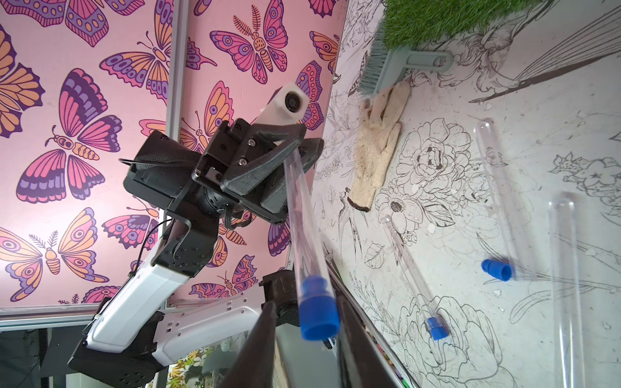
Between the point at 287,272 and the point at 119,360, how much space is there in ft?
0.917

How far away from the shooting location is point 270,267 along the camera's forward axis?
30.70 inches

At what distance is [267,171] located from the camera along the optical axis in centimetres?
17.5

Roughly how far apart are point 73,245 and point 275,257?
0.550m

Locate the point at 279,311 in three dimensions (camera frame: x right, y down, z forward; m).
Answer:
(-0.046, 0.201, 0.387)

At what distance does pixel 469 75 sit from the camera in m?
0.259

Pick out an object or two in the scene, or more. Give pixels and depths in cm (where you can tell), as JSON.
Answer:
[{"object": "grey brush", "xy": [396, 63], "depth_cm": 36.9}, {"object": "worn glove", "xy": [376, 147], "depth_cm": 38.0}, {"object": "clear test tube", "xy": [301, 219]}]

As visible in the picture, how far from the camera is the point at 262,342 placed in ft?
0.232

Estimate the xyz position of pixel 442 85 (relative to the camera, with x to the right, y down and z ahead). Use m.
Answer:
(0.184, -0.130, 0.290)

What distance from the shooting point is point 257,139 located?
20.2cm

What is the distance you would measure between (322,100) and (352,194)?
374mm

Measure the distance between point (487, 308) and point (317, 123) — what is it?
597 mm

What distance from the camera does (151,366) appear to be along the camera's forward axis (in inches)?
13.94

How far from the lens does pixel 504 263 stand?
0.666ft

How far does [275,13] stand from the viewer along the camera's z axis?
591 millimetres

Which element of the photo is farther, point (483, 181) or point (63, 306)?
point (63, 306)

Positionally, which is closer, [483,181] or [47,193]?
[483,181]
